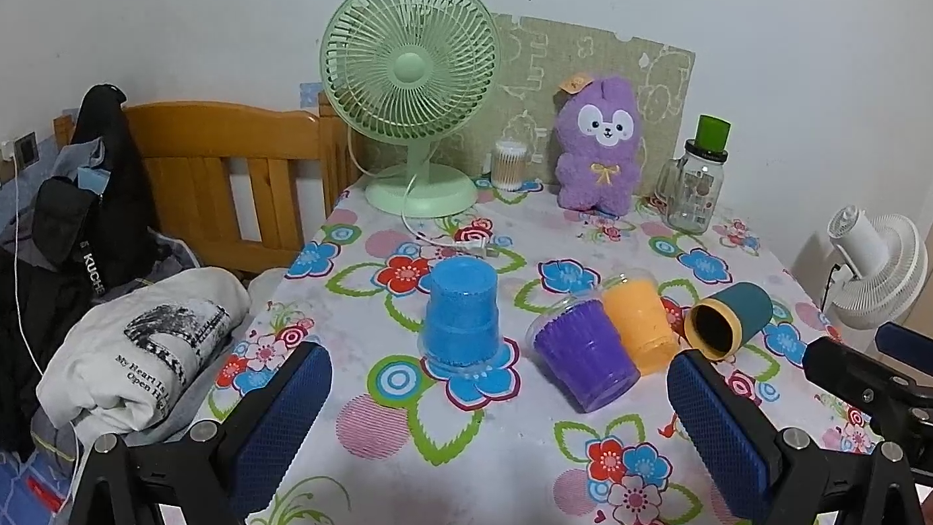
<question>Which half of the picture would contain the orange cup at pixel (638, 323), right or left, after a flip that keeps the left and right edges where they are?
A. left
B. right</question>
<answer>B</answer>
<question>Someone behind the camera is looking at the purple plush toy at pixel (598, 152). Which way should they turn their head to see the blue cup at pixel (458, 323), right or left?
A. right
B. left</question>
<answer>B</answer>
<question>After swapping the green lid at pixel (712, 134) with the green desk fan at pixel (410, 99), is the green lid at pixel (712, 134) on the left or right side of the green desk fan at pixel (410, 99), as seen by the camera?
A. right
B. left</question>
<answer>B</answer>
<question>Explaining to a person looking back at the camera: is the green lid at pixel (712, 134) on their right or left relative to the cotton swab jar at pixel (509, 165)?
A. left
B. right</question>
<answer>A</answer>
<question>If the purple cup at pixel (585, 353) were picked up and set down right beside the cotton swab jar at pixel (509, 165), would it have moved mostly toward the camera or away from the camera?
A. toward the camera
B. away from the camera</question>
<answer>B</answer>
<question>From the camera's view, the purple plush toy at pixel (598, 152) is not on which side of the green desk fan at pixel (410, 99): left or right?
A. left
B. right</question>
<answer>A</answer>
